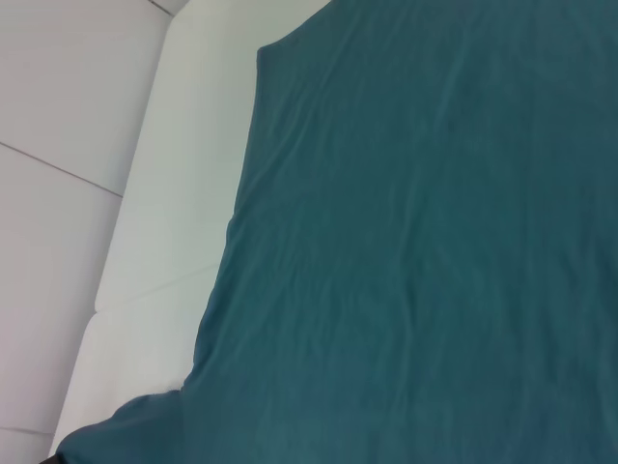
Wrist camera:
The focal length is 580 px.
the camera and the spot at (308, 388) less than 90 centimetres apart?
yes
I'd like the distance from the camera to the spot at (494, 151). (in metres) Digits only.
0.39
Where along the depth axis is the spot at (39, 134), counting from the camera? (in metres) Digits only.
0.92
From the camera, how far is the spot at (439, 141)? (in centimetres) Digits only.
44
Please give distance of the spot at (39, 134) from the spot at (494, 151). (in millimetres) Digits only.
770
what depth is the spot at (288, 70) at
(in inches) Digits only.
26
